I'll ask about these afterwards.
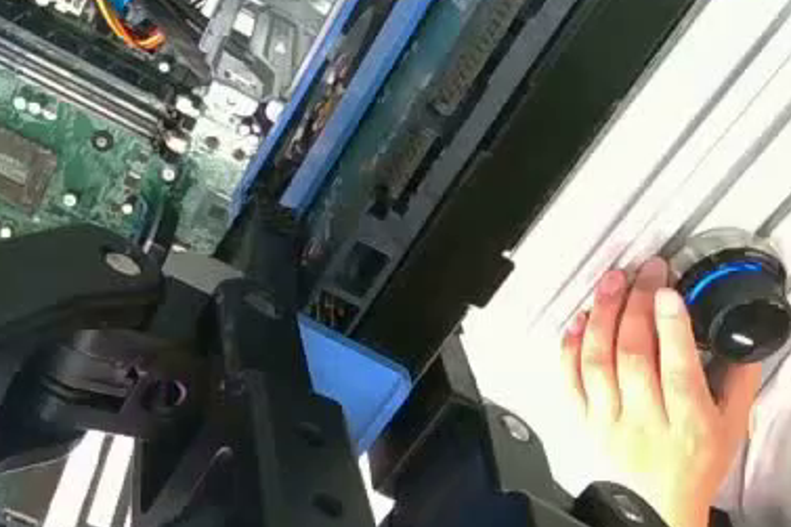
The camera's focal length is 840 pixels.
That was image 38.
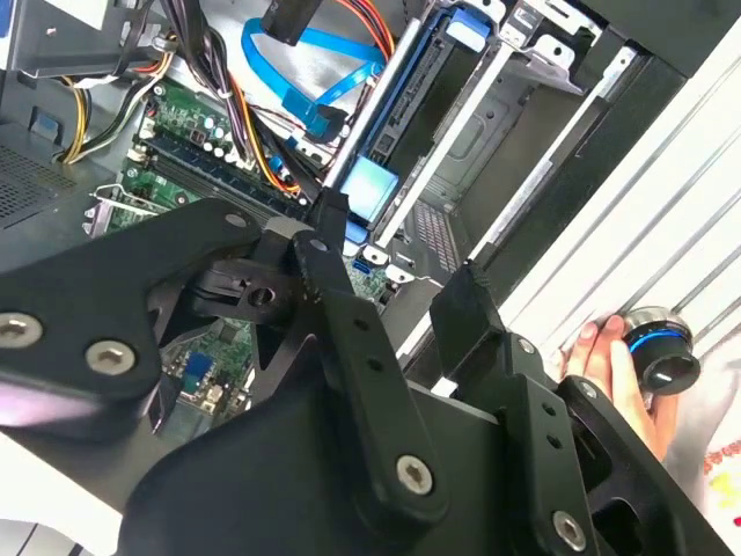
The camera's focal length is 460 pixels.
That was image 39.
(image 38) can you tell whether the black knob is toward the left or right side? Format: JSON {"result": "right"}
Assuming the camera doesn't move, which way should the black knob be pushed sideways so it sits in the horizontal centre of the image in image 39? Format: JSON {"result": "left"}
